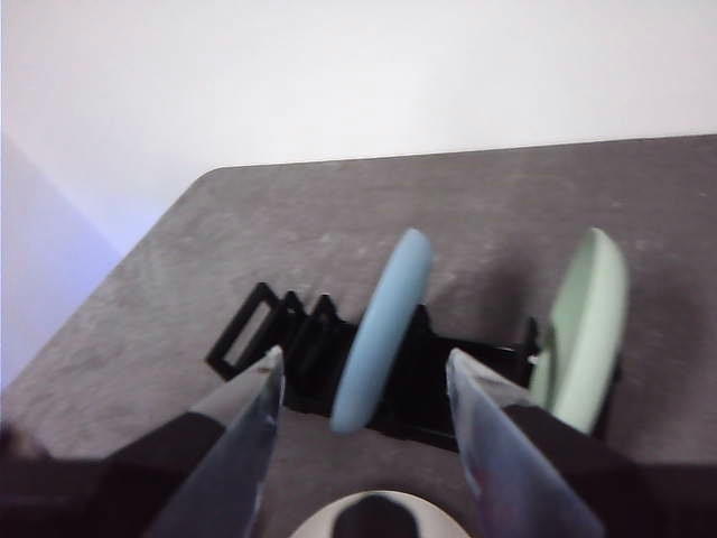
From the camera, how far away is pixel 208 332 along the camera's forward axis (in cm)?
71.3

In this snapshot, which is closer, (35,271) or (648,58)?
(648,58)

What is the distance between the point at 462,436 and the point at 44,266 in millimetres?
1608

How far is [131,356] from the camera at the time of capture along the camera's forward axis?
0.734 m

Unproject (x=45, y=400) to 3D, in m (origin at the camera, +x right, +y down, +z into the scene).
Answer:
(-0.467, 0.193, 0.735)

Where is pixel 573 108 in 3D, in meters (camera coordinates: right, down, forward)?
(0.275, -0.213, 0.679)

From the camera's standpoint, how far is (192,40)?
2.812 feet

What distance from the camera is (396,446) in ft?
1.614

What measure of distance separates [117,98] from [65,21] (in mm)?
158

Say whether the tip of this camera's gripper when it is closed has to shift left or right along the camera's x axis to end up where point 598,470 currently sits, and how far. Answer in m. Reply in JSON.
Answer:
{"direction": "right", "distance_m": 0.032}

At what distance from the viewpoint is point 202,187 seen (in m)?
1.044

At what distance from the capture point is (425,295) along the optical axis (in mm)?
614

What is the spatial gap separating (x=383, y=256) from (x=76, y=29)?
75.2cm

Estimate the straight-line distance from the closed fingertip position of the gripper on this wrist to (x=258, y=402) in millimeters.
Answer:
37

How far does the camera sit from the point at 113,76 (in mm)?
1001

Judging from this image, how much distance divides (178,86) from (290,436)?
28.20 inches

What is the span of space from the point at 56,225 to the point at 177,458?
1612mm

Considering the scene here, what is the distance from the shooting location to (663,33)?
22.42 inches

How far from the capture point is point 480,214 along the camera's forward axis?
0.678 m

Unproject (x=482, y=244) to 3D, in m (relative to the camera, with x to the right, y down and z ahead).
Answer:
(0.145, -0.029, 0.639)

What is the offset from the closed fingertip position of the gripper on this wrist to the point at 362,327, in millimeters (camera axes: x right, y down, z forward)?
(-4, 18, 235)

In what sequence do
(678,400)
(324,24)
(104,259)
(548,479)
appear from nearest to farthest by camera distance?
(548,479) → (678,400) → (324,24) → (104,259)

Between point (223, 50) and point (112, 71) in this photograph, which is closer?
point (223, 50)

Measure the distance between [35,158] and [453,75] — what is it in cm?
120.5

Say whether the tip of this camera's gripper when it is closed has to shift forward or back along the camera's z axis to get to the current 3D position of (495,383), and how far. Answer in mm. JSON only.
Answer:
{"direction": "back", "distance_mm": 23}

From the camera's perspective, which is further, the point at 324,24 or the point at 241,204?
the point at 241,204

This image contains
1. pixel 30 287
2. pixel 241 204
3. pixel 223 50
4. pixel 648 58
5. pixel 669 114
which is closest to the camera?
pixel 648 58
